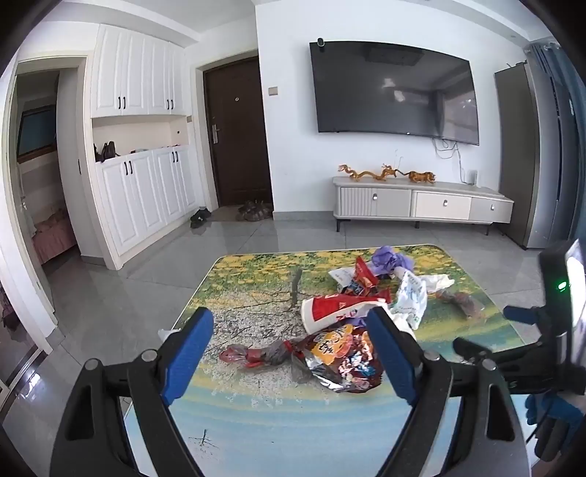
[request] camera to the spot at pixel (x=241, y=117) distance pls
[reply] 2.38 m.
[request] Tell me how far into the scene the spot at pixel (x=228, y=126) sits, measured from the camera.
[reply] 2.46 m.
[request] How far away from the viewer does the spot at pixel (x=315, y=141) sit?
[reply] 1.81 m.
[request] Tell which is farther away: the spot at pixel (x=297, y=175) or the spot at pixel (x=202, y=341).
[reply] The spot at pixel (x=297, y=175).
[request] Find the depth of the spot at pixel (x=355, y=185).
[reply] 1.62 m.
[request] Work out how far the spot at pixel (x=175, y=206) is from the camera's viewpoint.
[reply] 2.27 m.
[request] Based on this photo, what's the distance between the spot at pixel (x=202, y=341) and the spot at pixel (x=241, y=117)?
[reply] 2.86 m.
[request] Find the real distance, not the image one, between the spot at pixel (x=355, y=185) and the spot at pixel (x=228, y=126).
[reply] 1.85 m.
